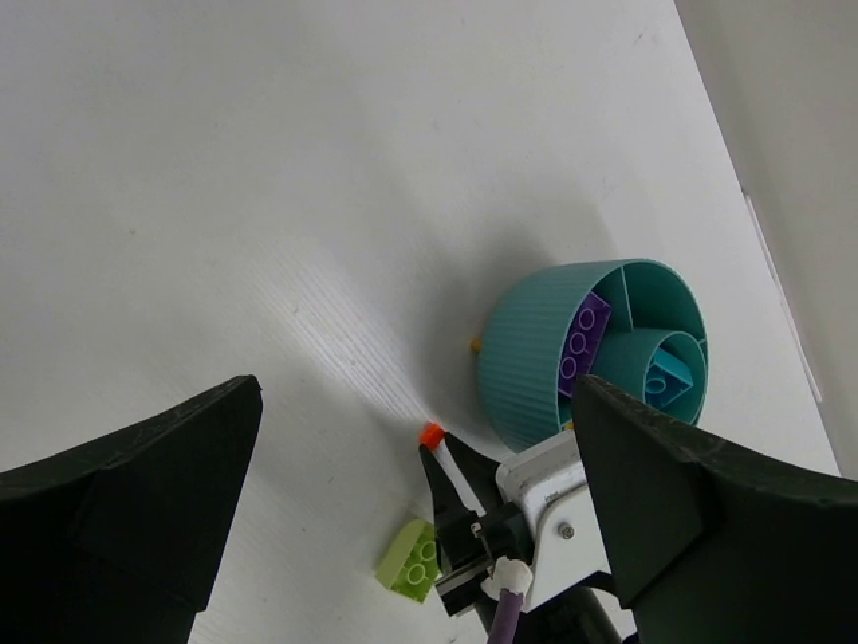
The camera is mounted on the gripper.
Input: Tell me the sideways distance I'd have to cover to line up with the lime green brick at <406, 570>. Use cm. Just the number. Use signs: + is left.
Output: 1.1
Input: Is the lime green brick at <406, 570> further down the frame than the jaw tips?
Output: yes
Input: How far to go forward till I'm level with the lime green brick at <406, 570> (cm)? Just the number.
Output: 0.8
